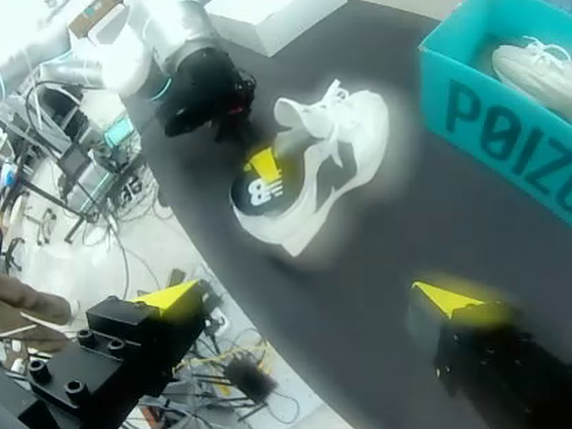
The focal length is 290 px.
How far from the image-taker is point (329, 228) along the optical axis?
1.363ft

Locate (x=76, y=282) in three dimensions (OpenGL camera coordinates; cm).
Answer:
(-165.6, -58.2, -181.2)

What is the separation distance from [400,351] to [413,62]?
502mm

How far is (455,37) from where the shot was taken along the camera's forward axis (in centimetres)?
32.8

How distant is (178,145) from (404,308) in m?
0.566

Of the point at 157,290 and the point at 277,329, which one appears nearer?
the point at 277,329

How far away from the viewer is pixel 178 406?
0.842 meters

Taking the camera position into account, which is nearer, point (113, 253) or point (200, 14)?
point (200, 14)

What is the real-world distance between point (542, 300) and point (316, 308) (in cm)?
31.3

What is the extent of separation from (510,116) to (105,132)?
2.687 m

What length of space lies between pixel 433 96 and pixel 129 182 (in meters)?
2.038

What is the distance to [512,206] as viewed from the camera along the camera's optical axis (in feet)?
1.034

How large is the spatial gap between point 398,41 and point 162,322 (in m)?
0.639

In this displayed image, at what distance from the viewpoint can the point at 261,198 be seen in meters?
0.341

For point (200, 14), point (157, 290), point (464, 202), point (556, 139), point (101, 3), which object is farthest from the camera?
point (101, 3)

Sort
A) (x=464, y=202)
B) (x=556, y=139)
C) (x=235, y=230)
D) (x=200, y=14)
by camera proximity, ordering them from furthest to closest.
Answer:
(x=235, y=230) > (x=464, y=202) > (x=200, y=14) > (x=556, y=139)

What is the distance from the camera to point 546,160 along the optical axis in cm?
23.6

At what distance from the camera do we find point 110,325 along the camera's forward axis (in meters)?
0.069

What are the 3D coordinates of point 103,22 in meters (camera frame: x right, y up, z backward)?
(-2.651, 2.547, -2.797)

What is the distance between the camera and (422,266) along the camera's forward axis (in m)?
0.345

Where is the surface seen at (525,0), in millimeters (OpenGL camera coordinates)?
(403, 350, -256)

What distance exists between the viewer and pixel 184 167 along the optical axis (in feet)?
1.919
